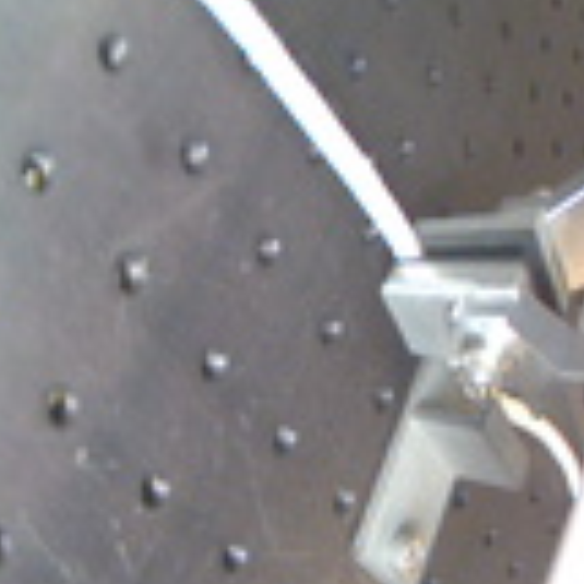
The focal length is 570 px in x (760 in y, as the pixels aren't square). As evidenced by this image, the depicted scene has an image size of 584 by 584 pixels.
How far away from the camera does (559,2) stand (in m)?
0.239

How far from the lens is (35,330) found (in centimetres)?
10.2

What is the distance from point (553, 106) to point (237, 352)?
0.579ft

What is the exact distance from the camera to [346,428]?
15.0 centimetres

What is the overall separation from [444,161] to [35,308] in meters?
0.129

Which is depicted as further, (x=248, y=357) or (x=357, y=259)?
(x=357, y=259)

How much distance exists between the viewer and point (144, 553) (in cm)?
11.5

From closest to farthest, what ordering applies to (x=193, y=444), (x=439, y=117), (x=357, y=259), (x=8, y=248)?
1. (x=8, y=248)
2. (x=193, y=444)
3. (x=357, y=259)
4. (x=439, y=117)

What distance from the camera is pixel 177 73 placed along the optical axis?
12.1 cm

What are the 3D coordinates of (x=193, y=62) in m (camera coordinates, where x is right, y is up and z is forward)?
(-0.022, 0.039, 0.123)

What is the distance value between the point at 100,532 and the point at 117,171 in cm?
5.5

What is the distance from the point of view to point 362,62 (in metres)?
0.156

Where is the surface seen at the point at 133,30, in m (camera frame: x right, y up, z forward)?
(-0.034, 0.042, 0.114)

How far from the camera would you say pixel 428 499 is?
16.8 cm

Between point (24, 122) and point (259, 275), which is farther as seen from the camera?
point (259, 275)

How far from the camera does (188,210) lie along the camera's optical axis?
12.2 cm

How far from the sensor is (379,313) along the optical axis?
158mm

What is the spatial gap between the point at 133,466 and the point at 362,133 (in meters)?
0.090

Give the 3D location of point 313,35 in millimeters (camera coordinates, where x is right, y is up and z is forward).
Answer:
(6, 51, 145)

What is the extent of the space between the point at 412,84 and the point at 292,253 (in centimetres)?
6.2

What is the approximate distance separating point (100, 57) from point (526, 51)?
0.577 ft

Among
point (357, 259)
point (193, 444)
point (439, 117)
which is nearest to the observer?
point (193, 444)

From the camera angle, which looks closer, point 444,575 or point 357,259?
point 357,259
